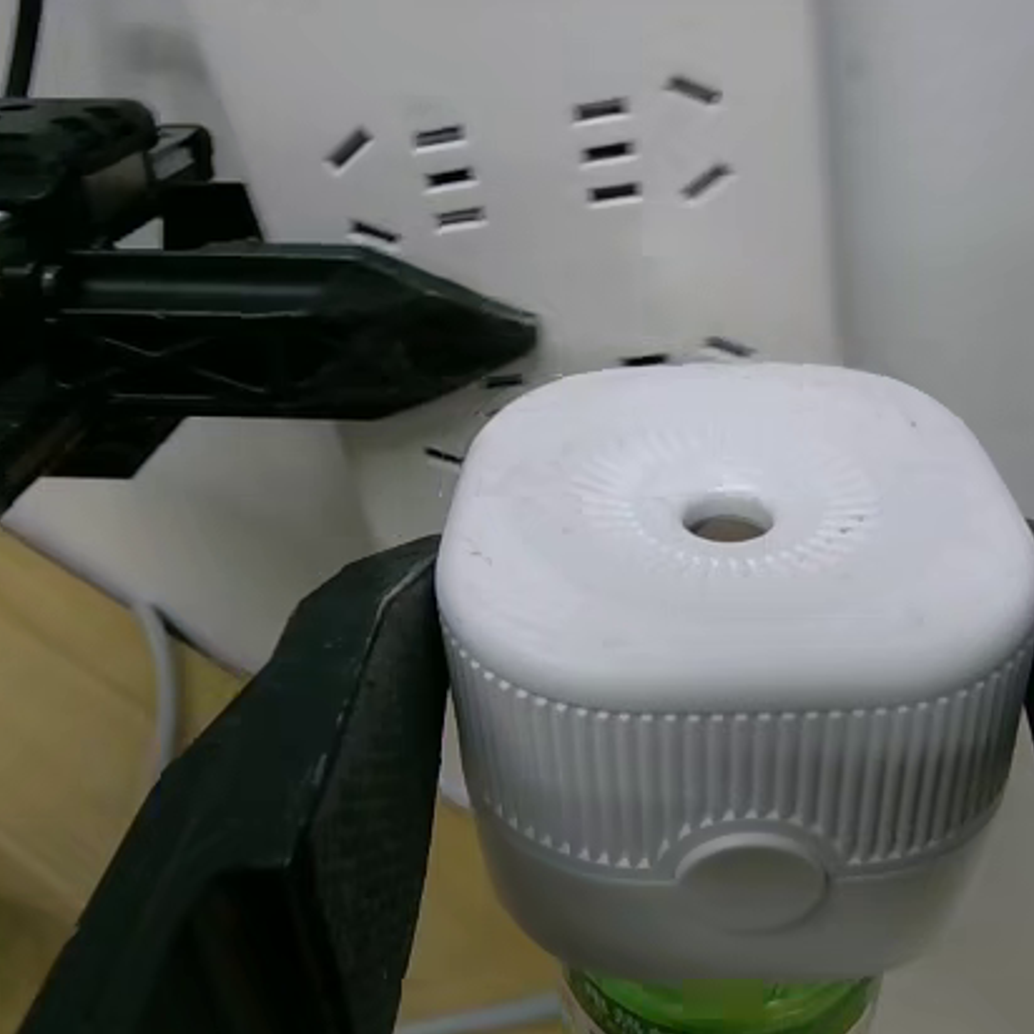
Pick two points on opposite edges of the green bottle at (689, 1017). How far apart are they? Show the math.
Physical size ~ 3.3 cm
Edges: (567, 1014), (866, 1022)
Apparent size = sqrt((866 - 567)**2 + (1022 - 1014)**2) = 299 px
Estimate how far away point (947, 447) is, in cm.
10.2
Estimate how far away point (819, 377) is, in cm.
11.7
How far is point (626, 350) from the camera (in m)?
0.186
